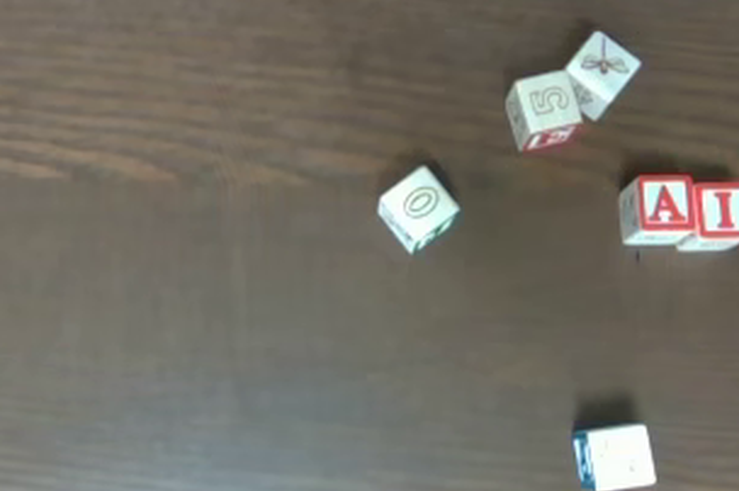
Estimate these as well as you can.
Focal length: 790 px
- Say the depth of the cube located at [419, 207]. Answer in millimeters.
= 406
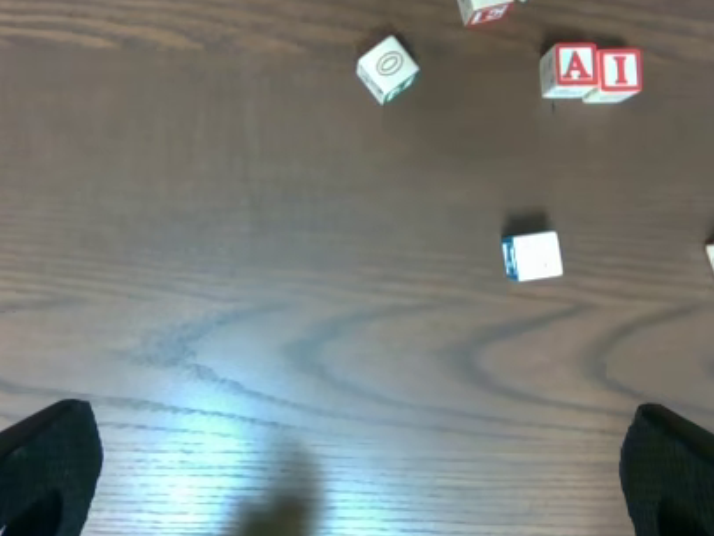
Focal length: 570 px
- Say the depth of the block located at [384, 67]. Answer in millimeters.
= 384
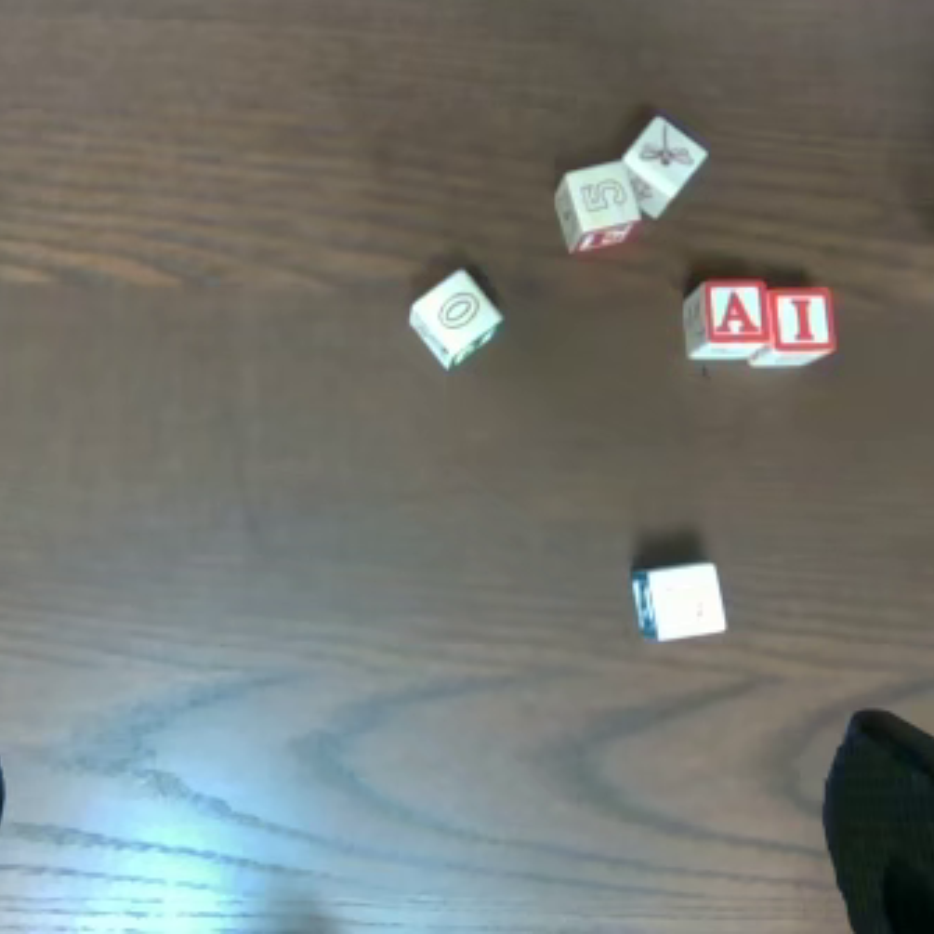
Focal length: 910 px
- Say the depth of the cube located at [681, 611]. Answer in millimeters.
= 392
